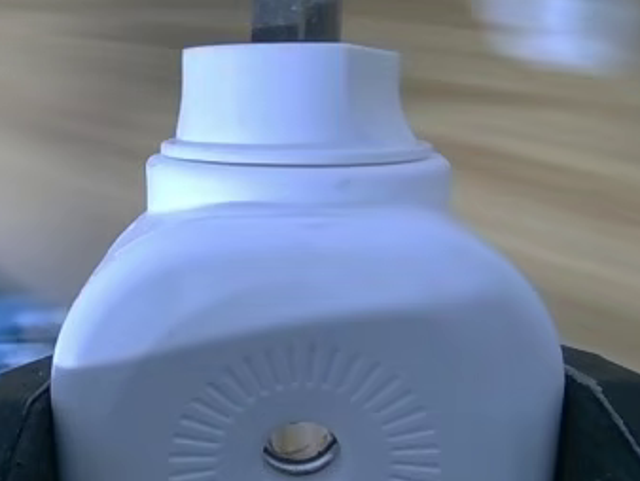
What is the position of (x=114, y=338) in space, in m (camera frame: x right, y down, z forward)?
(-0.021, 0.010, 0.074)

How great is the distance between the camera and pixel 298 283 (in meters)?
0.07

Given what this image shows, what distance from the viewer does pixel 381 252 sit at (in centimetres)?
7.7

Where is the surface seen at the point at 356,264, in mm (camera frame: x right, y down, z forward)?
(4, 2, 76)

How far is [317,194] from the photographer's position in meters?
0.08

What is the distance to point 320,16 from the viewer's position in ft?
0.29

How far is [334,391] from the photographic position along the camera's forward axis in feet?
0.26

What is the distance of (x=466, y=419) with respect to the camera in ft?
0.26

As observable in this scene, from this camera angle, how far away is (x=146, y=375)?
0.244 feet

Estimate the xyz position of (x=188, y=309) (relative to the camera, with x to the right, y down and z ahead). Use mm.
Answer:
(-13, 7, 73)

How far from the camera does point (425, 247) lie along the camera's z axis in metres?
0.08

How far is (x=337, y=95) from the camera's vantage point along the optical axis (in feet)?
0.26

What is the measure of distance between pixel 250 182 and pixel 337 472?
0.109 feet

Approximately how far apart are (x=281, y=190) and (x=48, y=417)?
36 millimetres

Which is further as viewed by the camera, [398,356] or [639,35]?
[639,35]

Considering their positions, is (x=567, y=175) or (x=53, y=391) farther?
(x=567, y=175)

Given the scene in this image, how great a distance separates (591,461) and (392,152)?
1.50 inches
